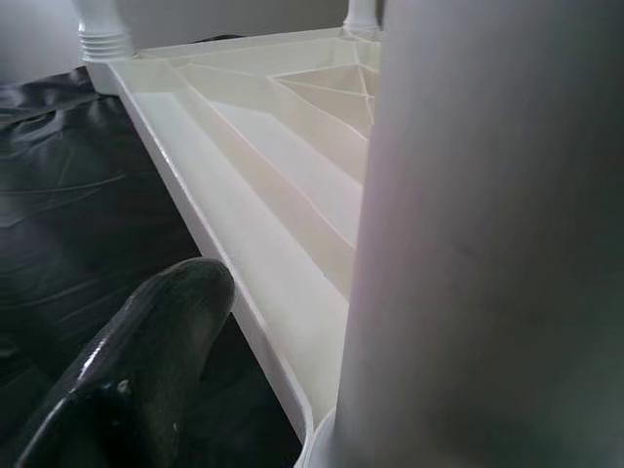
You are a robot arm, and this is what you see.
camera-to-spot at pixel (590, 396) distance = 0.068 m
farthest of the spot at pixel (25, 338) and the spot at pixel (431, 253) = the spot at pixel (25, 338)
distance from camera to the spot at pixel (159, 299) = 0.072 m
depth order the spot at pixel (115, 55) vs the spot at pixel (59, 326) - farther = the spot at pixel (115, 55)
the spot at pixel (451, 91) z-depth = 0.065 m
